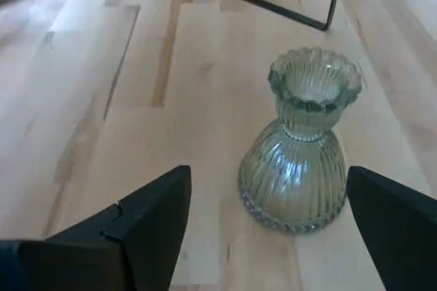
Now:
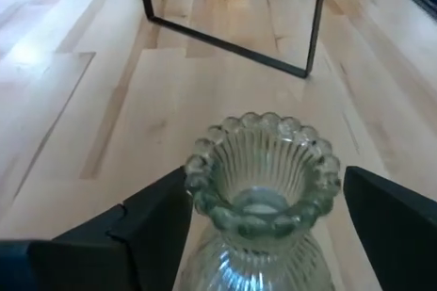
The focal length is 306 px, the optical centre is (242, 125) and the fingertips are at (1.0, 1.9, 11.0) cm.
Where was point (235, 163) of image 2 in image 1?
[295, 77]
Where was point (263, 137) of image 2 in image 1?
[312, 64]
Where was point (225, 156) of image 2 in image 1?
[289, 73]
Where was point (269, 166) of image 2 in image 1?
[316, 80]
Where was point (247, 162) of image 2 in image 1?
[302, 78]
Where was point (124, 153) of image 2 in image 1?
[182, 88]
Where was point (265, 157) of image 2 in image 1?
[313, 76]
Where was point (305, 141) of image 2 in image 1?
[339, 66]
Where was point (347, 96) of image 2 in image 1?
[360, 46]
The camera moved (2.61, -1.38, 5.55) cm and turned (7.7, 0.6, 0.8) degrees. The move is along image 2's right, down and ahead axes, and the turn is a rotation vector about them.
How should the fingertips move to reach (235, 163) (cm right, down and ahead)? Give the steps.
Match in image 1: (295, 77)
Lens distortion: small
Without the rotation = (295, 77) rotated by (-7.7, -0.6, -0.8) degrees = (291, 118)
Parallax in x = 291 − 235 = 56 px
Pixels from centre = 291 − 242 = 49 px
Depth = (focal length × move right − pixels from centre × move ahead) / parallax = (306 × 2.61 − 49 × 5.55) / 56 = (798.66 − 271.95) / 56 = 526.71 / 56 = 9.4 cm
Right of the camera = (x − centre x) × depth / focal length = (235 − 242) × 9.4 / 306 = -0.2 cm
Down from the camera = (y − centre y) × depth / focal length = (163 − 125) × 9.4 / 306 = 1.2 cm
Offset = (right, down, depth) − fingertips = (-0.2, 1.2, 9.4) − (1.0, 1.9, 11.0) = (-1.2, -0.7, -1.6) cm
Between the fingers? maybe
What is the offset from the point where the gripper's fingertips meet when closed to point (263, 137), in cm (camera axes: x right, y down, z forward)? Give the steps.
Match in image 1: (312, 64)
Lens distortion: small
Without the rotation = (312, 64) rotated by (-7.7, -0.6, -0.8) degrees = (307, 105)
Parallax in x = 307 − 263 = 44 px
Pixels from centre = 307 − 242 = 65 px
Depth = (focal length × move right − pixels from centre × move ahead) / parallax = (306 × 2.61 − 65 × 5.55) / 44 = (798.66 − 360.75) / 44 = 437.91 / 44 = 10.0 cm
Right of the camera = (x − centre x) × depth / focal length = (263 − 242) × 10.0 / 306 = 0.7 cm
Down from the camera = (y − centre y) × depth / focal length = (137 − 125) × 10.0 / 306 = 0.4 cm
Offset = (right, down, depth) − fingertips = (0.7, 0.4, 10.0) − (1.0, 1.9, 11.0) = (-0.3, -1.5, -1.0) cm
Between the fingers? maybe
